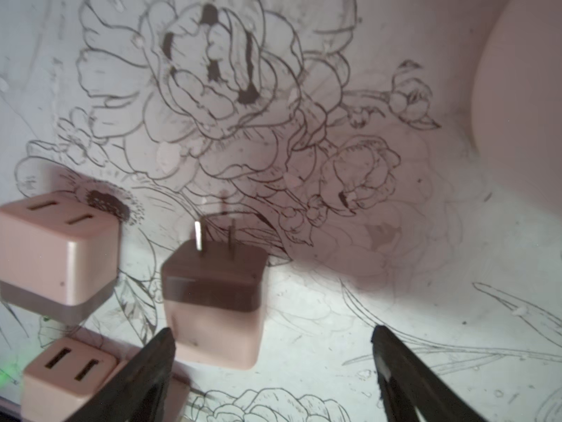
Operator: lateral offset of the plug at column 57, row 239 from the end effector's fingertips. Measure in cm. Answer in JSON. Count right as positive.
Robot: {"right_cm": -8.8}
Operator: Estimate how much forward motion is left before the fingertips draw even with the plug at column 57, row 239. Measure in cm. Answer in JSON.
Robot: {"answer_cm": 1.7}
